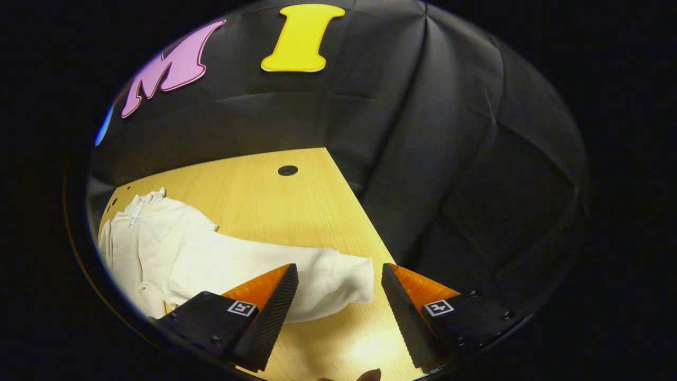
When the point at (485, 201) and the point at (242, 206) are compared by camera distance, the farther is the point at (485, 201).
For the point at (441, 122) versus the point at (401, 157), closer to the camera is the point at (441, 122).
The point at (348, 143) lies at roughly 0.58 m from the camera.
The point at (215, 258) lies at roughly 0.20 m from the camera.
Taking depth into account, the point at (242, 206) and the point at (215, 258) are 0.14 m apart.
